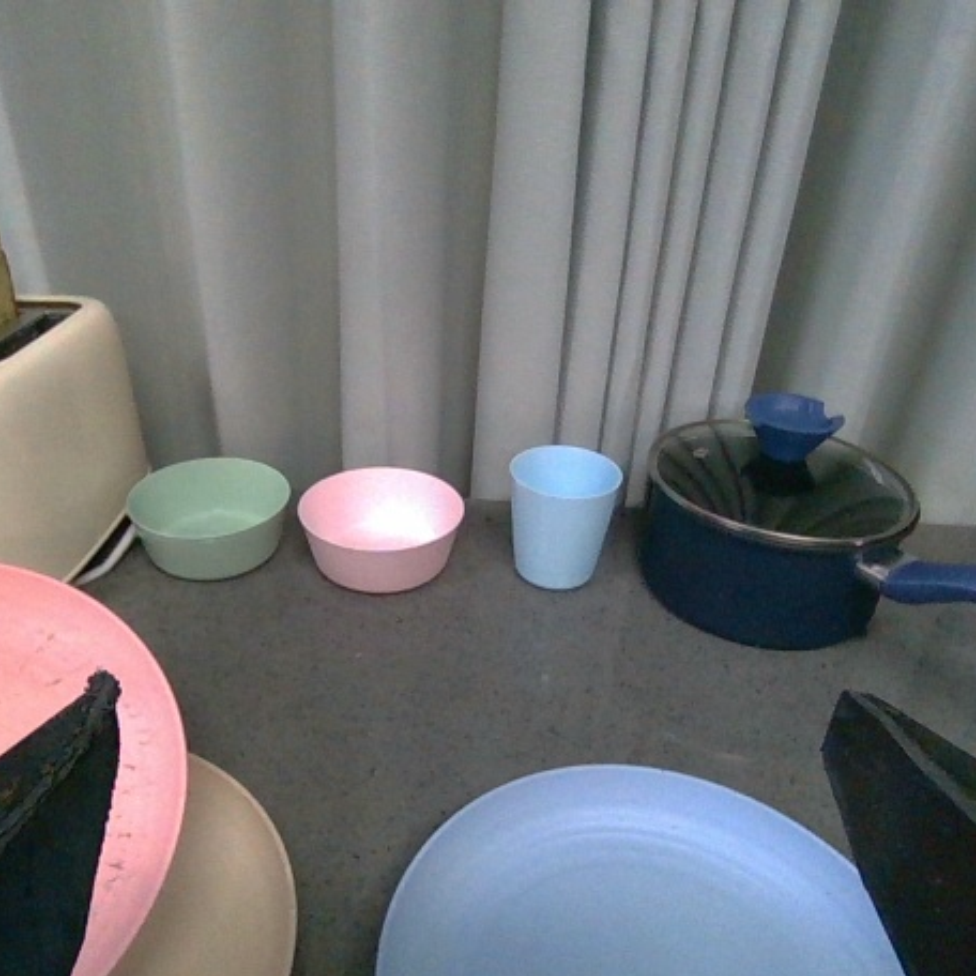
Where does the light blue plate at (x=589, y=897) sit laterally compared with the fingertips?
The left-right offset of the light blue plate with respect to the end effector is 79 mm to the right.

on the wrist cam picture how far up or down is the light blue plate from where the fingers aim
In the wrist camera image, the vertical offset of the light blue plate from the gripper's pointing line is 269 mm down.

